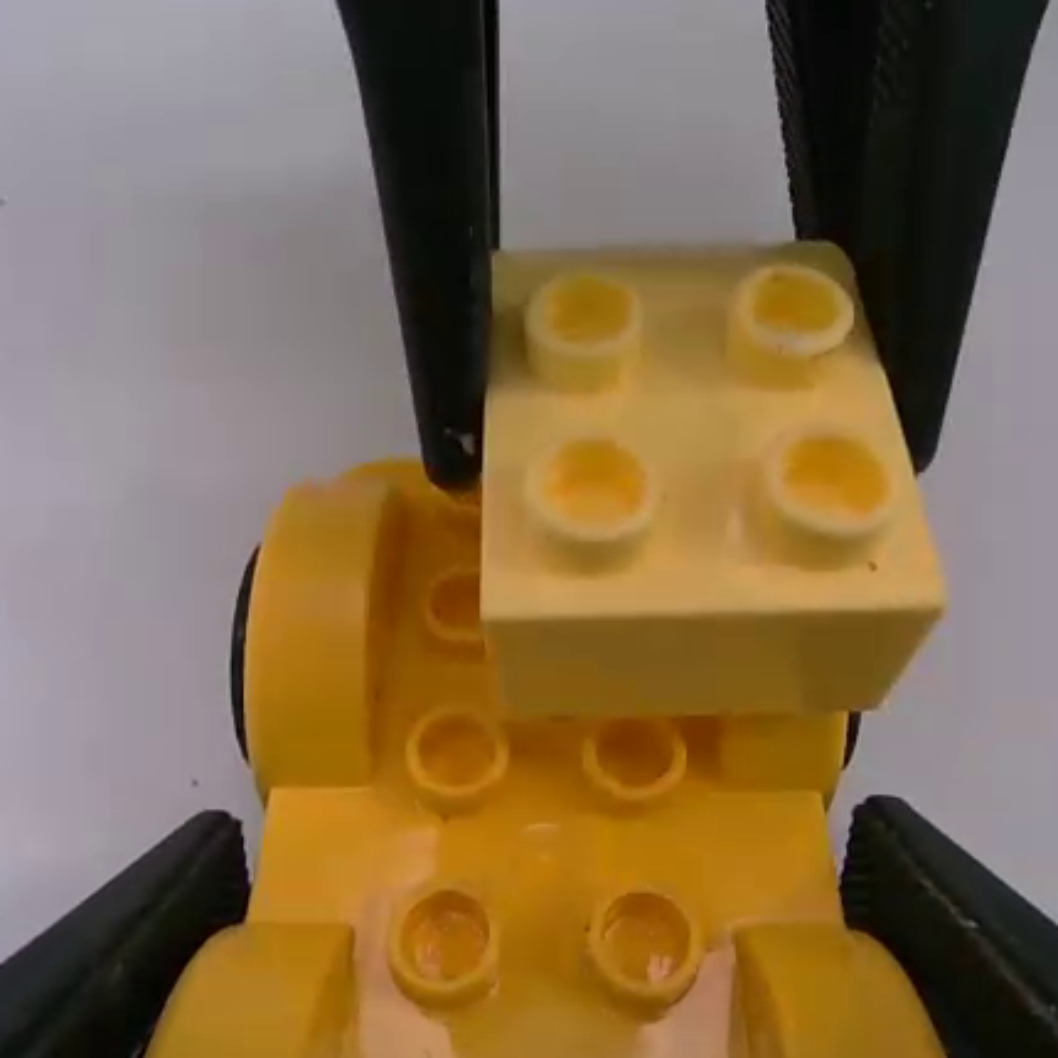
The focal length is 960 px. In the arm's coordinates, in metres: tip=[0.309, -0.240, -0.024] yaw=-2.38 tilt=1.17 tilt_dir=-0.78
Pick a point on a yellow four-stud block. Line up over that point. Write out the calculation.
Yellow four-stud block: at (712, 439)
Spot straight below the gripper: (545, 859)
Offset right in the image ≈ 0.016 m
Offset up in the image ≈ 0.017 m
Image right, in the arm's axes = (cos(yaw), sin(yaw)) = (cos(-2.38), sin(-2.38)) = (-0.724, -0.690)
Image up, in the arm's axes = (-sin(yaw), cos(yaw)) = (0.690, -0.724)
Move = offset right × image right + offset up × image up = 0.016 × (-0.724, -0.690) + 0.017 × (0.690, -0.724) = (0.000, -0.023) m
Goal = tip + move = (0.309, -0.240) + (0.000, -0.023) = (0.309, -0.263) m
Distance to move = √(0.000² + (-0.023)²) = 0.023 m
Lined up already (within 0.02 m)? 0.023 ≥ 0.02, so no
